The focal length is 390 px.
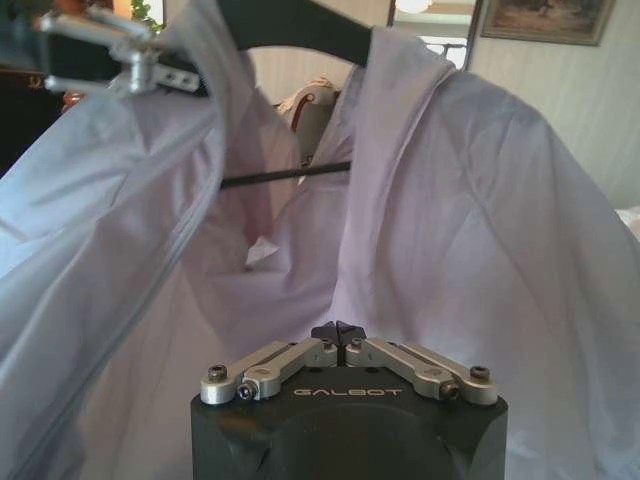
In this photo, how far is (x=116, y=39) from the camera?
0.761ft
